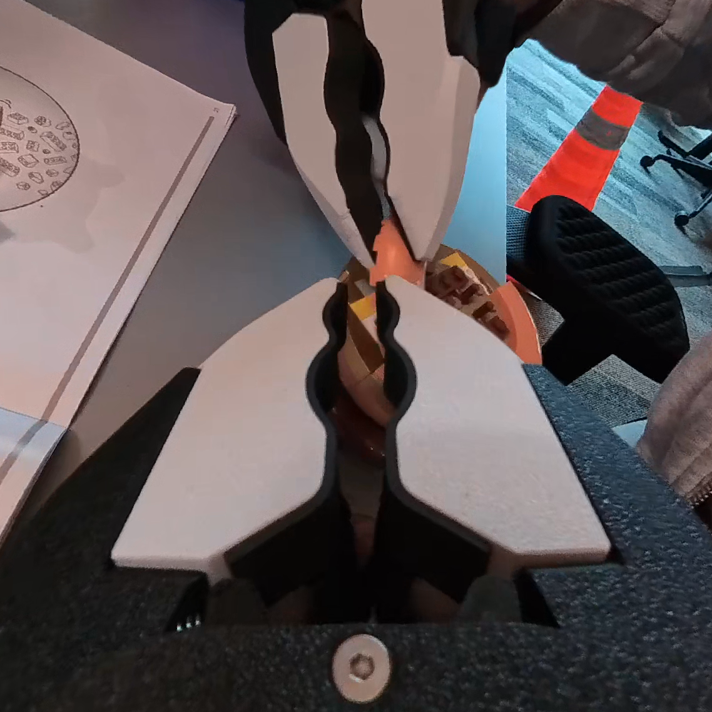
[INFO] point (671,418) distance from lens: 10 inches
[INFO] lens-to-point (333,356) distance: 4 inches
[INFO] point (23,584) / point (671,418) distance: 10 inches
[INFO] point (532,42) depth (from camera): 108 inches
